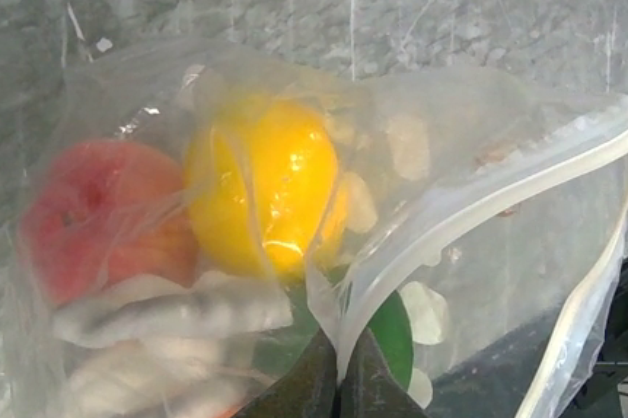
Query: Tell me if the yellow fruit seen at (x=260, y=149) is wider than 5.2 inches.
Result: no
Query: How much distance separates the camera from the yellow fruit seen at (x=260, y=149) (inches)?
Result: 9.7 inches
